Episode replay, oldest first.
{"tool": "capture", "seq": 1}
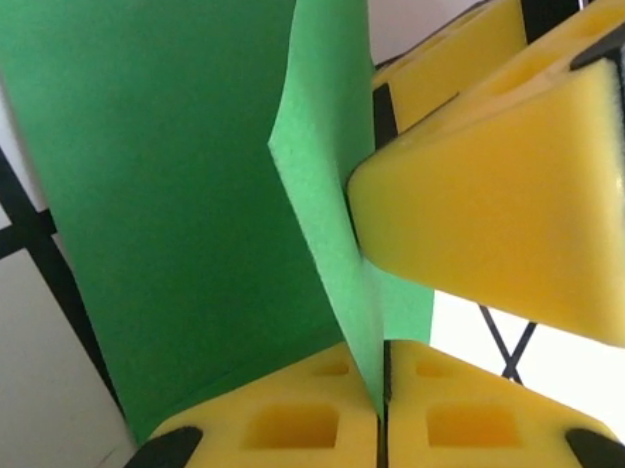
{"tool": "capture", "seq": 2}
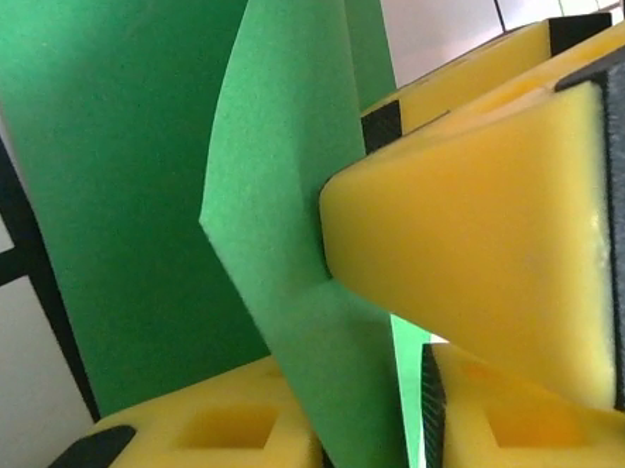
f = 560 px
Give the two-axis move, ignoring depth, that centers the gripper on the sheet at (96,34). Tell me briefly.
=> Roughly 0.045 m left and 0.052 m up.
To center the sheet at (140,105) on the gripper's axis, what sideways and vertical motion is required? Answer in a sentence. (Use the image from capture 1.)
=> Go 0.045 m left and 0.036 m up.
